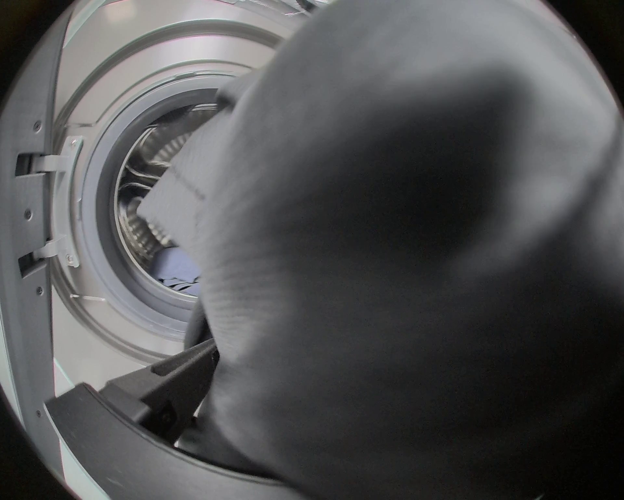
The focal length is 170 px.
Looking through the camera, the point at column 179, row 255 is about 28.6cm away.
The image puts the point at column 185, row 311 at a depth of 20.9cm.
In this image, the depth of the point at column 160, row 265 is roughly 25.7cm.
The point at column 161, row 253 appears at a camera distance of 27.7cm.
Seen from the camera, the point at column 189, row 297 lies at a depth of 23.4cm.
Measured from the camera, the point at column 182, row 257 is 28.6cm away.
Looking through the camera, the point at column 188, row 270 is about 27.2cm away.
